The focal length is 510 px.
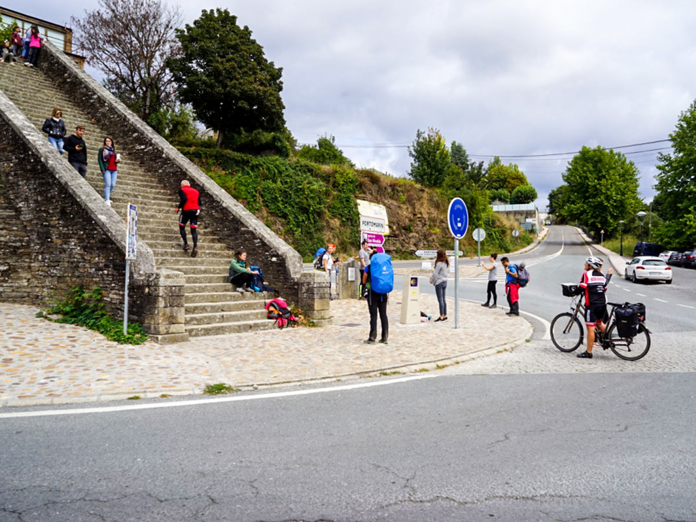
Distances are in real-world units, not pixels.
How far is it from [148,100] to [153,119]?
80.2 inches

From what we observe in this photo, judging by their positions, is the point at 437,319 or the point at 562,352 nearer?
the point at 562,352

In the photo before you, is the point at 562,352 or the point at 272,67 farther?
the point at 272,67

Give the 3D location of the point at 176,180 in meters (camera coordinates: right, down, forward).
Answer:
(-5.00, -2.35, 14.69)

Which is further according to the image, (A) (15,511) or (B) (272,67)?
(B) (272,67)

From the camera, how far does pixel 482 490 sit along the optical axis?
3.50 m

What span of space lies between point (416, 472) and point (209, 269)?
8.81 meters

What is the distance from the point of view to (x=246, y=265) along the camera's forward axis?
1187cm

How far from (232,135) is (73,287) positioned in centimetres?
2120

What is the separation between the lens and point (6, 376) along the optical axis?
620 centimetres

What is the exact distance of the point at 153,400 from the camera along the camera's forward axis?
18.6 ft

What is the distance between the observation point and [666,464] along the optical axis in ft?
13.0

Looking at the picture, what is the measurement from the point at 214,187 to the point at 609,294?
51.8 ft

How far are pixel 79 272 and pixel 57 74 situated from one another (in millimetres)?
13121

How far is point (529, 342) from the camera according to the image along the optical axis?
1005 cm

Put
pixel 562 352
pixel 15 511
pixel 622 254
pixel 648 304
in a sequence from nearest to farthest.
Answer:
pixel 15 511 → pixel 562 352 → pixel 648 304 → pixel 622 254

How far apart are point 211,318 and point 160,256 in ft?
7.93

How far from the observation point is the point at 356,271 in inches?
674

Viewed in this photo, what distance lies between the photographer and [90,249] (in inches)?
385

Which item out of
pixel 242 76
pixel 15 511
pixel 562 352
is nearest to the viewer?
pixel 15 511

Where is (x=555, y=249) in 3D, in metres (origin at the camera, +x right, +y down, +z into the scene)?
(25.54, -1.46, 62.25)

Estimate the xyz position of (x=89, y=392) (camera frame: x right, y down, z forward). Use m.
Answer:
(-2.96, 1.51, 5.77)

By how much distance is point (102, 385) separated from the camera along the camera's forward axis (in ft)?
19.8
